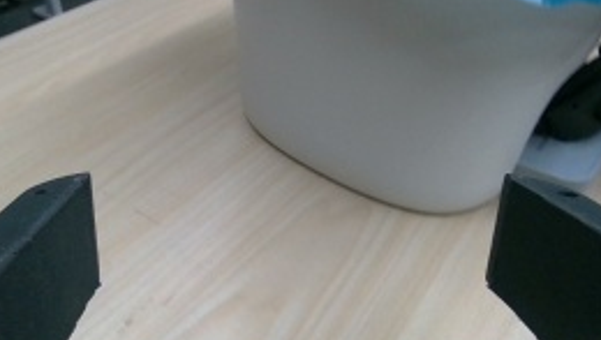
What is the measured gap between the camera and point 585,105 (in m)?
0.275

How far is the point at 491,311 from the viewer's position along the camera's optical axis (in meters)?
0.230

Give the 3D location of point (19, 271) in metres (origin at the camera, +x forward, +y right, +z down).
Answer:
(0.066, -0.039, 0.014)

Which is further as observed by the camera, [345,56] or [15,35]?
[15,35]

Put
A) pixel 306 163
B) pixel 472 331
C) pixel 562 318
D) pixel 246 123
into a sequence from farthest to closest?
pixel 246 123, pixel 306 163, pixel 472 331, pixel 562 318

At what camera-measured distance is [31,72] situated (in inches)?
14.88

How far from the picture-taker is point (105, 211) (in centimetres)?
26.4

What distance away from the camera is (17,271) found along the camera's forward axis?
0.066 metres

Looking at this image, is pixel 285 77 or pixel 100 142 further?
pixel 100 142

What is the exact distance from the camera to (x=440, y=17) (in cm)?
20.0

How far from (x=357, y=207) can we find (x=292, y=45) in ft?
0.305

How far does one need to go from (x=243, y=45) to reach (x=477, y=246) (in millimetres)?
164

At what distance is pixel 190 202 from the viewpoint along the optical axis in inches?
10.76

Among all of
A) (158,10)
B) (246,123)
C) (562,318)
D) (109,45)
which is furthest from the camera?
(158,10)

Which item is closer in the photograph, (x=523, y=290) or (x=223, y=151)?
(x=523, y=290)

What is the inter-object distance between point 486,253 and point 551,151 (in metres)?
0.071

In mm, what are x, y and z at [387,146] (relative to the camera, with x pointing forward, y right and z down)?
(253, 42, -11)

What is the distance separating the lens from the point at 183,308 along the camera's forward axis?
0.723 feet

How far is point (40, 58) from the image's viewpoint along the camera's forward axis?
39.6 centimetres

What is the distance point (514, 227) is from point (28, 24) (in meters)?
2.341

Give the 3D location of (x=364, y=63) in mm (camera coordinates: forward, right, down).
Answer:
(231, 28, -48)

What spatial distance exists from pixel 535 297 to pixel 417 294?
14.7cm

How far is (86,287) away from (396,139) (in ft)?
0.605
